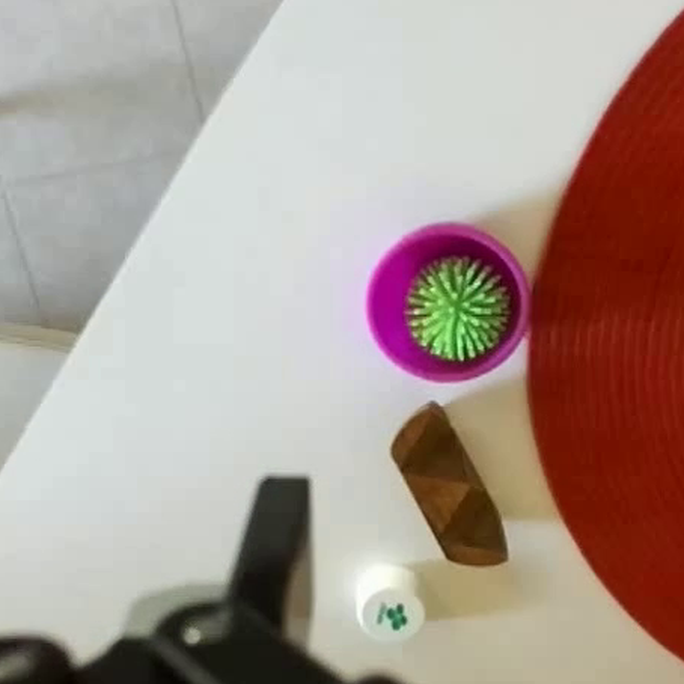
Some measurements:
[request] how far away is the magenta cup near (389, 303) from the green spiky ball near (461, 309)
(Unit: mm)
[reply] Roughly 26 mm
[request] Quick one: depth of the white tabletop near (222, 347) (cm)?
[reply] Roughly 44.2 cm
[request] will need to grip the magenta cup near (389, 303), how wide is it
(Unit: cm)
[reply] Roughly 5.8 cm
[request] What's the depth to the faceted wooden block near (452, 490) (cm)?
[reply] Roughly 43.6 cm
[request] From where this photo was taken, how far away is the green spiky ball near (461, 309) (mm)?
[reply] Roughly 397 mm
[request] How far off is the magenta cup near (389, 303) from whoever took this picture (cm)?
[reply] Roughly 40.1 cm
